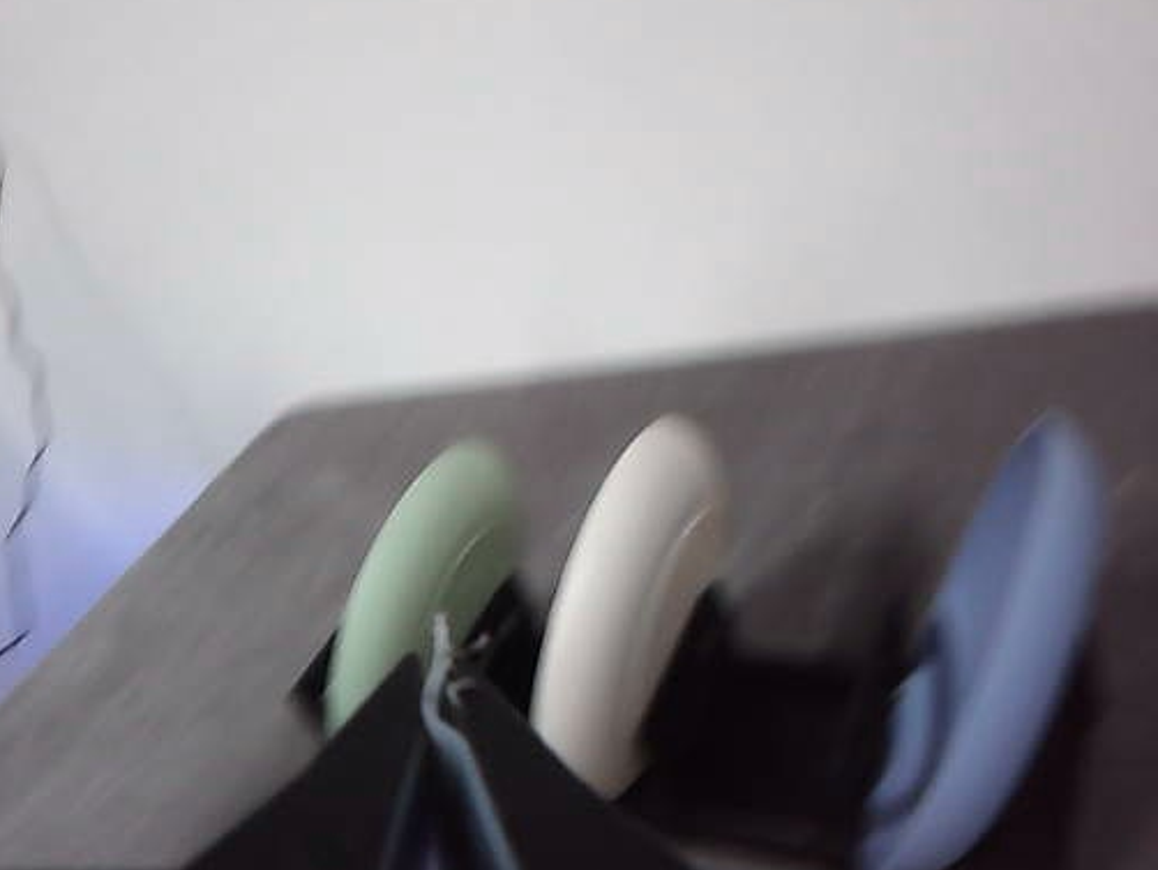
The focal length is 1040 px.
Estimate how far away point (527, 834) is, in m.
0.086
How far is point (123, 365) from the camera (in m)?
1.352
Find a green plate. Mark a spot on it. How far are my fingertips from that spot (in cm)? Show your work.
Where the fingertips would meet: pixel (437, 679), depth ≈ 13.4 cm
Green plate: pixel (423, 557), depth ≈ 52.6 cm
Ahead = object depth − fingertip depth = 52.6 − 13.4 = 39.2 cm
Right of the fingertips ≈ -0.8 cm
Down from the fingertips ≈ 1.4 cm
Total distance = √(ahead² + right² + down²) = √(39.2² + (-0.8)² + 1.4²) = 39.2 cm
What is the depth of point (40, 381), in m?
1.480
